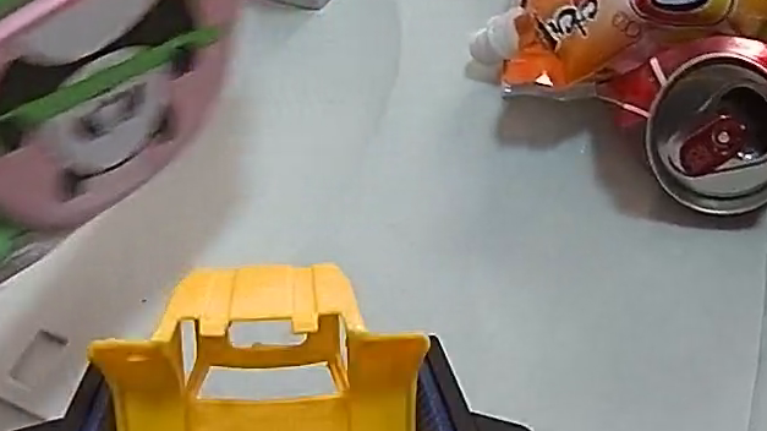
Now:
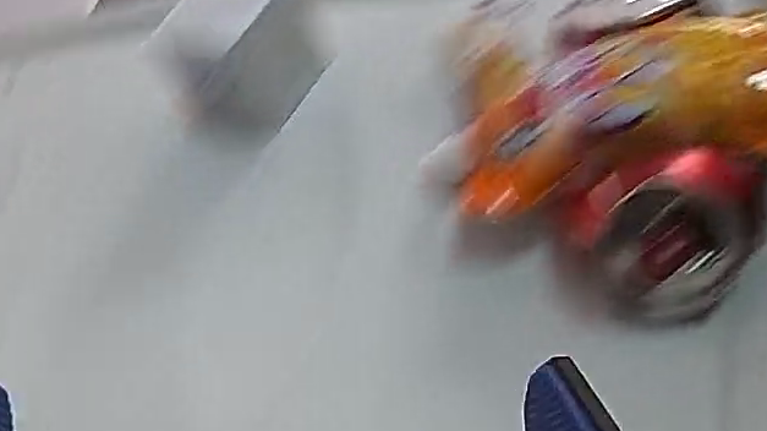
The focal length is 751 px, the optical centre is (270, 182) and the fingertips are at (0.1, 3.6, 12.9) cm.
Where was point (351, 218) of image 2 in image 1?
[390, 93]
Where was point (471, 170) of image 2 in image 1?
[516, 50]
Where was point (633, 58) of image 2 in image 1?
out of view
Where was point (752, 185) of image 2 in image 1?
out of view
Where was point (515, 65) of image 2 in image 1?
out of view
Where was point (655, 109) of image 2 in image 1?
out of view
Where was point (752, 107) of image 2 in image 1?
out of view
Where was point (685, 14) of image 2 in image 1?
out of view
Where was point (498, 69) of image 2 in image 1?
out of view
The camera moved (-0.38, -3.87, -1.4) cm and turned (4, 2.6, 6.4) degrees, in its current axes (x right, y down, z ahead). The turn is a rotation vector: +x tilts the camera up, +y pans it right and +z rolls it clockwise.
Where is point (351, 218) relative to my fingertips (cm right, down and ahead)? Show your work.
Same point in image 1: (390, 93)
Lens distortion: small
Without the rotation = (390, 93) rotated by (-4, -2.6, -6.4) degrees = (347, 135)
Parallax in y = 135 - 218 = -83 px
Pixels from centre = 135 - 182 = -47 px
Depth = (focal length * move down - pixels from centre * move ahead) / parallax = (751 * (-3.87) - (-47) * (-1.4)) / (-83) = (-2906.37 - 65.8) / (-83) = -2972.17 / (-83) = 35.8 cm
Right of the camera = (x - centre x) * depth / focal length = (351 - 270) * 35.8 / 751 = 3.9 cm
Down from the camera = (y - centre y) * depth / focal length = (218 - 182) * 35.8 / 751 = 1.7 cm
Offset = (right, down, depth) - fingertips = (3.9, 1.7, 35.8) - (0.1, 3.6, 12.9) = (3.8, -1.9, 22.9) cm
Is that point where the fingertips would close? no
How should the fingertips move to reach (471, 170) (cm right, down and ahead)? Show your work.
Same point in image 1: (516, 50)
Lens distortion: too large to triangulate
Depth: about 30.4 cm
Right of the camera: about 8.3 cm
Down from the camera: about -0.5 cm
Offset = (right, down, depth) - fingertips = (8.3, -0.5, 30.4) - (0.1, 3.6, 12.9) = (8.2, -4.1, 17.5) cm
Is that point where the fingertips would close? no
